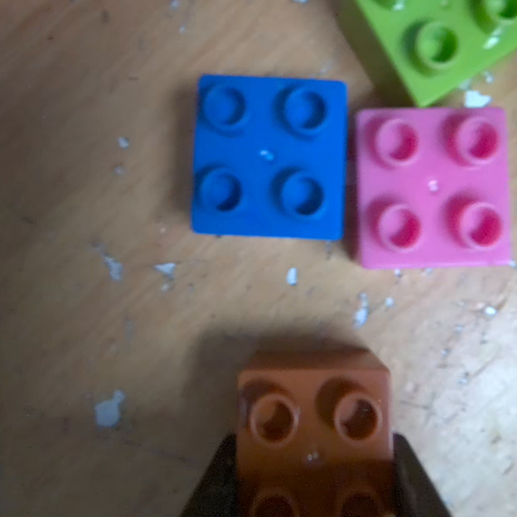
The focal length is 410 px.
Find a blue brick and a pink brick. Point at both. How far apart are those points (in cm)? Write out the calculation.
Blue brick: at (270, 124), depth ≈ 8.0 cm
Pink brick: at (432, 154), depth ≈ 8.3 cm
Difference across the image ≈ 3.3 cm
Depth difference = 8.3 − 8.0 = 0.3 cm
Straight-line distance = √(difference across the image² + depth difference²) = √(3.3² + 0.3²) = 3.3 cm
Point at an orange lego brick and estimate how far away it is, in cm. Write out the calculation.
Position in the image: (314, 434)
Edges: (237, 449), (392, 445)
Apparent span = √((392 − 237)² + (449 − 445)²) = 155 px
Real span ≈ 3.1 cm
Depth = focal length × real span ÷ apparent span = 410 × 3.1 ÷ 155 = 8.2 cm
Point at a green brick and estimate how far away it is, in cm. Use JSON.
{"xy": [439, 14], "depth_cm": 8.4}
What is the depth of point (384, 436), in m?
0.081
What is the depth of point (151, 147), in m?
0.102
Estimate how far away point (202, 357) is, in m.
0.101
